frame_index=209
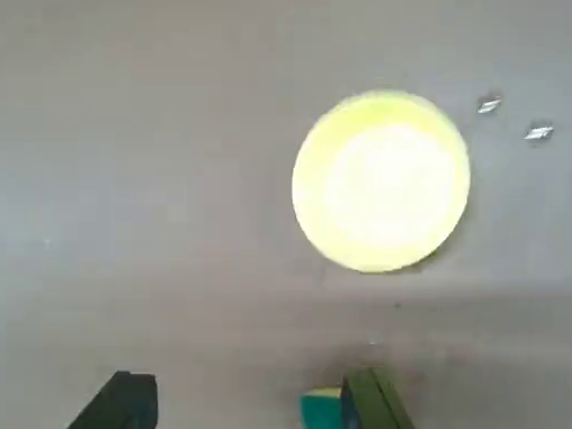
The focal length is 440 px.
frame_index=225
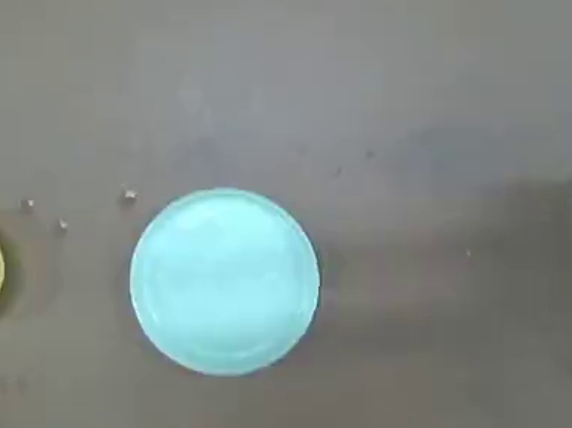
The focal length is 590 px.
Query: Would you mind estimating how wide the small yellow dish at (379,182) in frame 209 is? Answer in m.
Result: Around 0.121 m.
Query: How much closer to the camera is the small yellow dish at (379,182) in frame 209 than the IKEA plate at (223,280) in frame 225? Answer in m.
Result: 0.254 m.
